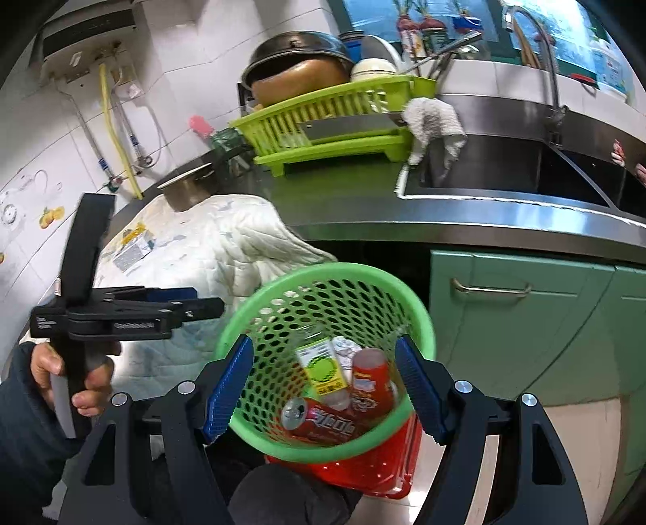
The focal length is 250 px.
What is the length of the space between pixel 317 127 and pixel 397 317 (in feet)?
1.231

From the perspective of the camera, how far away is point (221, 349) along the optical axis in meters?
0.304

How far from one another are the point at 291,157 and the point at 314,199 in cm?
18.3

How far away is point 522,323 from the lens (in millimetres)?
319

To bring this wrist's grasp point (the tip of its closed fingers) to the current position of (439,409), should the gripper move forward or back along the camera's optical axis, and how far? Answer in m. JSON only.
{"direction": "back", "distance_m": 0.062}

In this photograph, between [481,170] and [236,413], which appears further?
[481,170]

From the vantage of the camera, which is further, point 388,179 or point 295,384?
point 295,384

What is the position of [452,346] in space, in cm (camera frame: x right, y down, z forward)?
(25.6, 14.2, 42.7)

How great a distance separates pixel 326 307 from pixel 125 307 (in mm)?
311

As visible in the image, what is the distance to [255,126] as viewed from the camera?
485mm

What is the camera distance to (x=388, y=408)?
13.84 inches

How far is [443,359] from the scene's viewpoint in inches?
18.38

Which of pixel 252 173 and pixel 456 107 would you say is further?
pixel 252 173

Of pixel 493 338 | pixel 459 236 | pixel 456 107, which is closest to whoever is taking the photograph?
pixel 459 236

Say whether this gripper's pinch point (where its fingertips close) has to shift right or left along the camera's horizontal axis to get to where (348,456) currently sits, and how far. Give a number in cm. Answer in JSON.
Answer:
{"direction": "right", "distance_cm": 2.2}

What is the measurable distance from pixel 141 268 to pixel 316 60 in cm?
56.2

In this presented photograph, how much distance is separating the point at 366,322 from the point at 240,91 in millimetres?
882

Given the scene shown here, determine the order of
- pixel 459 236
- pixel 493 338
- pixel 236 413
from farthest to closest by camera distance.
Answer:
pixel 493 338 > pixel 459 236 > pixel 236 413

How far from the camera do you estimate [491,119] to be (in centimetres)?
46.7

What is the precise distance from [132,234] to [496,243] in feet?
2.559

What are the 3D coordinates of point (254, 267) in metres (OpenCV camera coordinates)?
(-0.125, -0.013, 0.450)

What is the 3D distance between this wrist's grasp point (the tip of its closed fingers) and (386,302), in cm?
22.2

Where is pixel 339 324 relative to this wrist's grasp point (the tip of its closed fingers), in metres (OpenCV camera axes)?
(0.028, 0.050, 0.297)

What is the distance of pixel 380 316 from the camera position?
364mm

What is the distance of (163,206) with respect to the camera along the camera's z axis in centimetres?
70.7

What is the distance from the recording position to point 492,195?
28.2cm

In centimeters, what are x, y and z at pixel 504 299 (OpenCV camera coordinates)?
(27.9, 3.8, 30.6)
